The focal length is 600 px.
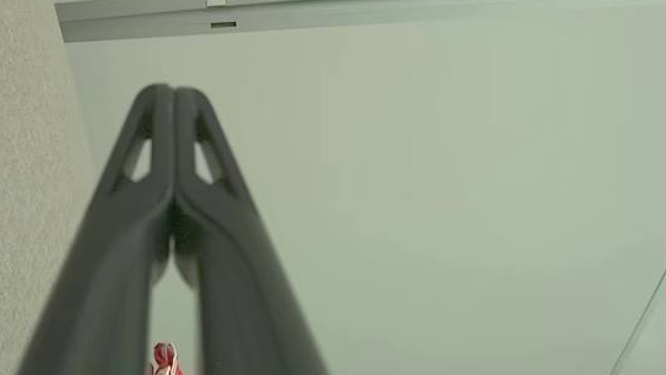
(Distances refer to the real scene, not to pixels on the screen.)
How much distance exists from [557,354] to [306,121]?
77.3 cm

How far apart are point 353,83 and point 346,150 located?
0.389 feet

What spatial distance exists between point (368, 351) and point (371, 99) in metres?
0.610

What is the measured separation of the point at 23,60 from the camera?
284 mm

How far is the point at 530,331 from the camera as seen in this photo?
1.322 metres

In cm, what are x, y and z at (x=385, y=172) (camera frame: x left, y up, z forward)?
(-7.7, 2.6, 99.9)

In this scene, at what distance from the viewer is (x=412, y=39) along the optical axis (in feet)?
2.768

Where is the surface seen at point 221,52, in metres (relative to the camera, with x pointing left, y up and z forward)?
(0.145, 0.182, 0.803)

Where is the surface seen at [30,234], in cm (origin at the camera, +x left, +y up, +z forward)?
(15.5, -2.9, 29.5)

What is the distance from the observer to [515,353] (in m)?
1.367

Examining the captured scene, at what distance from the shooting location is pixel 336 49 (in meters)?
0.827

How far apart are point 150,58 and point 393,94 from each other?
34.9 centimetres

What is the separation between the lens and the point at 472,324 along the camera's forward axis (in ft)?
4.213

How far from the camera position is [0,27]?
25.5 cm

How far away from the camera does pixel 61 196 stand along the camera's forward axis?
348 millimetres

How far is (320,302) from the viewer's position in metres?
1.203
